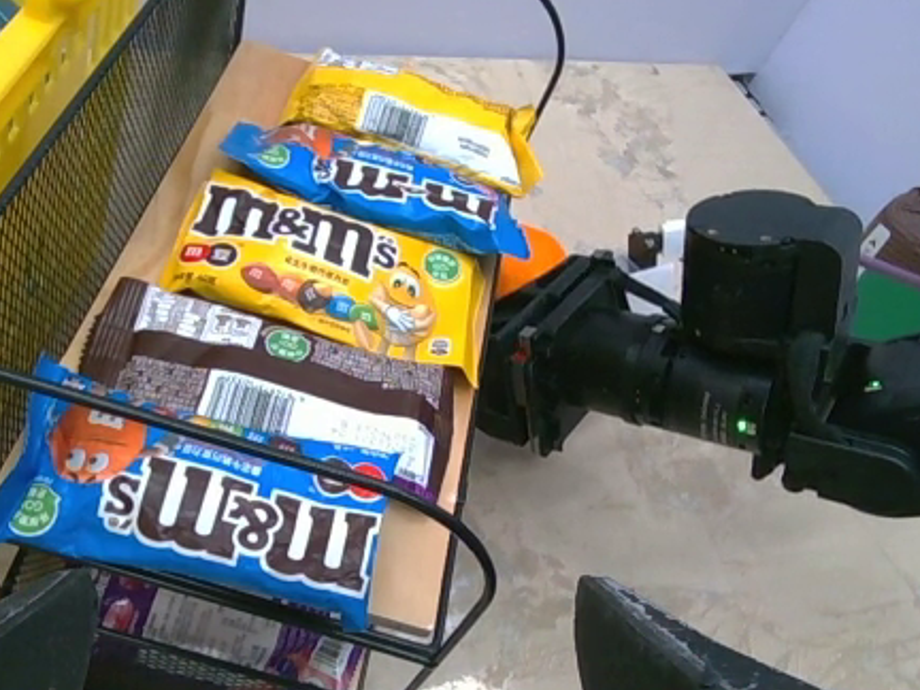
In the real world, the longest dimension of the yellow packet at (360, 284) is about 0.12 m.
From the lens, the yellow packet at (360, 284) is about 0.33 m away.
